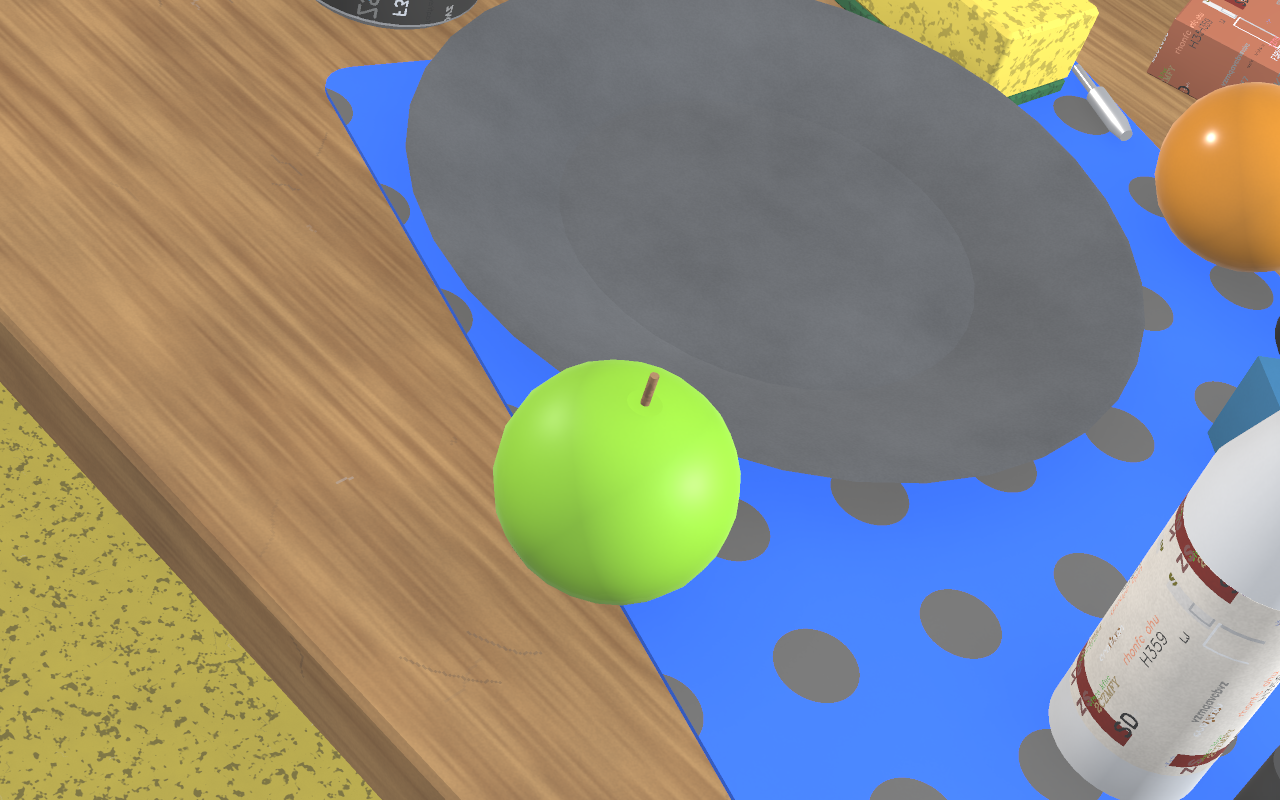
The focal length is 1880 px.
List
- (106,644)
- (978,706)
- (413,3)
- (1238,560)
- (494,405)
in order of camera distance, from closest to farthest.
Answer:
1. (1238,560)
2. (978,706)
3. (494,405)
4. (413,3)
5. (106,644)

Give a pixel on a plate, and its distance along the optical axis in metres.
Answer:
(781, 228), 0.647 metres

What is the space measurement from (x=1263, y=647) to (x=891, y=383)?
0.562 ft

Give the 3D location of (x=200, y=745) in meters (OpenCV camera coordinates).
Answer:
(-0.319, 0.251, 1.366)

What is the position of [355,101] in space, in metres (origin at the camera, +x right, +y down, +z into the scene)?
(-0.097, -0.102, 0.644)

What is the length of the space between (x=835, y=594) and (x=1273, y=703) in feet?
0.442

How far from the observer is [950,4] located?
2.370 ft

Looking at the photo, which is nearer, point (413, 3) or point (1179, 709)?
point (1179, 709)

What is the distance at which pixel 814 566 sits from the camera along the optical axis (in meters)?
0.546

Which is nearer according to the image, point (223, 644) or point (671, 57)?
point (671, 57)

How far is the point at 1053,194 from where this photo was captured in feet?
2.232

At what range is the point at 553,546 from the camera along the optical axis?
0.482m

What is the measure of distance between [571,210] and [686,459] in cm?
16.8

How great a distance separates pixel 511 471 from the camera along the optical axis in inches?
19.23

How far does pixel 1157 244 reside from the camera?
705 mm

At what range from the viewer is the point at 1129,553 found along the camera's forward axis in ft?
1.912

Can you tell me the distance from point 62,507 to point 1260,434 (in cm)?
119.8

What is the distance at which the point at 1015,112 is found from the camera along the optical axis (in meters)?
0.705
